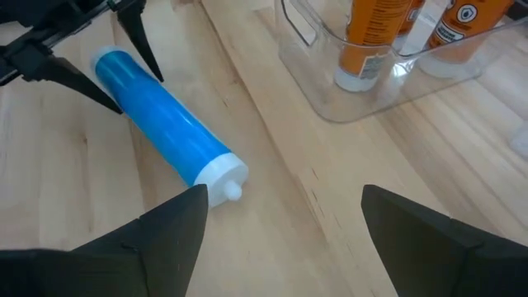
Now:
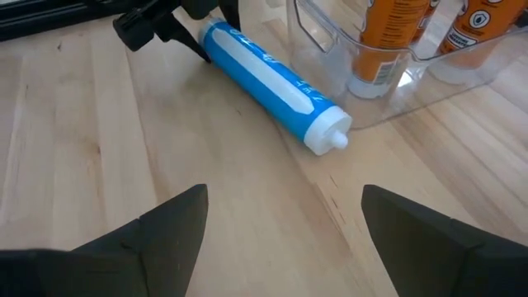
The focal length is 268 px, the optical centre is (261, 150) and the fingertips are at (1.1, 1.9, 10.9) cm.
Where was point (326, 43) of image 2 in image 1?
[309, 36]
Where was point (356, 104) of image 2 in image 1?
[344, 97]
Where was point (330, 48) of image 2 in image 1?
[313, 41]
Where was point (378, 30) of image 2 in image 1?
[362, 23]
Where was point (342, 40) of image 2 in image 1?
[325, 34]
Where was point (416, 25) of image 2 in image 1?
[403, 17]
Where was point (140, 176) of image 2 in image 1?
[126, 169]
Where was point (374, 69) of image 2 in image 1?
[359, 63]
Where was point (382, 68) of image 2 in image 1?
[367, 62]
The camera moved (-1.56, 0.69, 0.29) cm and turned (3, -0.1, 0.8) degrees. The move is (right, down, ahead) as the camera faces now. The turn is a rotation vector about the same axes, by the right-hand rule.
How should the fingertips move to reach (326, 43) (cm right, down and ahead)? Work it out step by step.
Match in image 1: (309, 36)
Lens distortion: small
With the camera's turn undone = (309, 36) rotated by (-3, 0.1, -0.8) degrees = (307, 52)
Parallax in x = 307 - 326 = -19 px
Pixels from centre = 307 - 261 = 46 px
Depth = (focal length · move right - pixels from centre · move ahead) / parallax = (268 · (-1.56) - 46 · 0.29) / (-19) = (-418.08 - 13.34) / (-19) = -431.42 / (-19) = 22.7 cm
Right of the camera = (x - centre x) · depth / focal length = (326 - 261) · 22.7 / 268 = 5.5 cm
Down from the camera = (y - centre y) · depth / focal length = (43 - 150) · 22.7 / 268 = -9.1 cm
Offset = (right, down, depth) - fingertips = (5.5, -9.1, 22.7) - (1.1, 1.9, 10.9) = (4.4, -11.0, 11.8) cm
Is that point where the fingertips would close? no
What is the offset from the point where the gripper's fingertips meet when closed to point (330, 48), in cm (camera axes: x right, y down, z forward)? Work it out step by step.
Match in image 1: (313, 41)
Lens distortion: small
With the camera's turn undone = (313, 41) rotated by (-3, 0.1, -0.8) degrees = (311, 56)
Parallax in x = 311 - 330 = -19 px
Pixels from centre = 311 - 261 = 50 px
Depth = (focal length · move right - pixels from centre · move ahead) / parallax = (268 · (-1.56) - 50 · 0.29) / (-19) = (-418.08 - 14.5) / (-19) = -432.58 / (-19) = 22.8 cm
Right of the camera = (x - centre x) · depth / focal length = (330 - 261) · 22.8 / 268 = 5.9 cm
Down from the camera = (y - centre y) · depth / focal length = (48 - 150) · 22.8 / 268 = -8.7 cm
Offset = (right, down, depth) - fingertips = (5.9, -8.7, 22.8) - (1.1, 1.9, 10.9) = (4.8, -10.6, 11.9) cm
Is that point where the fingertips would close? no
